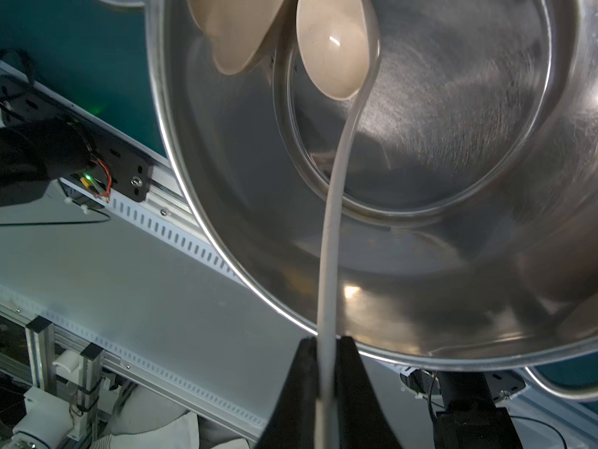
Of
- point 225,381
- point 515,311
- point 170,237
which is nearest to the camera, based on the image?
point 515,311

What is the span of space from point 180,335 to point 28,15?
47.5 centimetres

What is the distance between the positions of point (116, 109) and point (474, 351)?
0.428 m

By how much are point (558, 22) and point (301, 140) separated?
23.8cm

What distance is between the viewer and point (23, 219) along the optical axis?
1.509 feet

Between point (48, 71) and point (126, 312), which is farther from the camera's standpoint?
point (126, 312)

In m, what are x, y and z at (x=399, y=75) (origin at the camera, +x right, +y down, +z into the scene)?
(0.096, -0.132, 0.226)

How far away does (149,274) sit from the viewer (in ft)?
1.479

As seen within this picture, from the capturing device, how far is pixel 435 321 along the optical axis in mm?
183

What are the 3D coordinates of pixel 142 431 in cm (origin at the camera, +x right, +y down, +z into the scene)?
(-42.2, 52.7, 75.2)

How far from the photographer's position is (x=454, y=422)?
0.925 ft

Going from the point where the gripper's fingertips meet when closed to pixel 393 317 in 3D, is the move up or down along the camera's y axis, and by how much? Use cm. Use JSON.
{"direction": "down", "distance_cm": 2.0}

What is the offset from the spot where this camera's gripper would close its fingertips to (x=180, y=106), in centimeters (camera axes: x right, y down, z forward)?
(-6.4, -9.8, 2.3)

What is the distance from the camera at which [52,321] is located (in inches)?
23.68

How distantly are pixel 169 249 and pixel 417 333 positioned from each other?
0.370 meters

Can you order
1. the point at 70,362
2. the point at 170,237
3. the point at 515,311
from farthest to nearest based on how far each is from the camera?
the point at 70,362, the point at 170,237, the point at 515,311

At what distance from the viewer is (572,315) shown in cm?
13.3

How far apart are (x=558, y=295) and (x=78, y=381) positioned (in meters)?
0.922

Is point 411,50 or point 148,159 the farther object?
point 148,159

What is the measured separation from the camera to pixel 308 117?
26.3 cm

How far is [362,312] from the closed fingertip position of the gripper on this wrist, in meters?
0.108

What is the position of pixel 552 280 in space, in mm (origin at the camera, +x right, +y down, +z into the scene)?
(169, 35, 155)

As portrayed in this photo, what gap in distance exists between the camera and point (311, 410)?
0.213 ft

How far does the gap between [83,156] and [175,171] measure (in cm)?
29.8

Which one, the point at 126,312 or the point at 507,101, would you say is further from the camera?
the point at 126,312

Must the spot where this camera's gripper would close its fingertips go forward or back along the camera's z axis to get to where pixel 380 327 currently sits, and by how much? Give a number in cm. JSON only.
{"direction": "forward", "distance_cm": 8.8}

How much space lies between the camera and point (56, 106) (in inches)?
13.02
